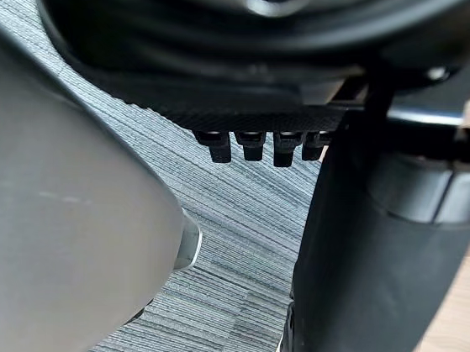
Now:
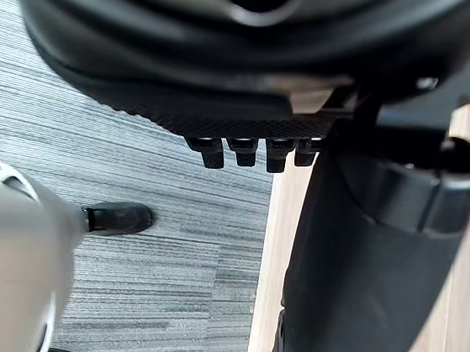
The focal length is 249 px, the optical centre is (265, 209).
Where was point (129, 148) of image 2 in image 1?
[188, 161]
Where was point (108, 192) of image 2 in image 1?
hidden
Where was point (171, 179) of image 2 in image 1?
[220, 204]
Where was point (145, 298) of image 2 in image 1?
[148, 332]
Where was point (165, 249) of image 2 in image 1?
[189, 279]
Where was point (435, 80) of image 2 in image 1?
on the gripper
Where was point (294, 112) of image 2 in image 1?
on the gripper
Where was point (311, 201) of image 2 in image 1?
on the gripper
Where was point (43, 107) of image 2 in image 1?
hidden
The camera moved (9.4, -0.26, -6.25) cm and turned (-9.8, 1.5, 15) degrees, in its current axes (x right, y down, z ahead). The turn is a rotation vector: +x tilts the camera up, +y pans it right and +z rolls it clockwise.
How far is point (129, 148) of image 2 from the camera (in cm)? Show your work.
Match in image 1: (188, 161)
Lens distortion: small
Corrected for the turn = (188, 161) rotated by (9.8, -1.5, -15) degrees = (161, 139)
Disparity in x = 161 - 129 = 32 px
Pixels from centre = 161 - 265 = -104 px
Depth = (focal length × move right - pixels from centre × move ahead) / disparity = (249 × 9.4 - (-104) × (-6.25)) / 32 = (2340.6 - 650) / 32 = 1690.6 / 32 = 52.8 cm
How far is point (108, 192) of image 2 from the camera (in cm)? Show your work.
Match in image 1: hidden, so can't triangulate
Depth ≈ 51.3 cm
